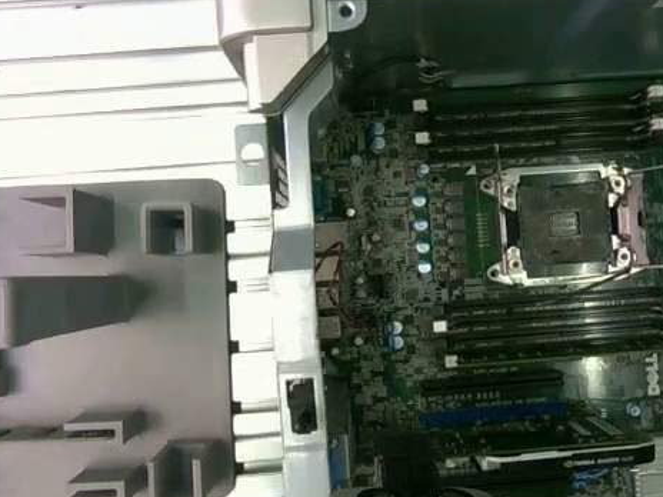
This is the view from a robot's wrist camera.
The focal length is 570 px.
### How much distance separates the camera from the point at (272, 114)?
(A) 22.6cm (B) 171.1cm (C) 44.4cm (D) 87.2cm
A

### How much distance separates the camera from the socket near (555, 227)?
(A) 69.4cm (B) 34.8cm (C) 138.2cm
B

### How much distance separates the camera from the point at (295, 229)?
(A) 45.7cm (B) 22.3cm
B

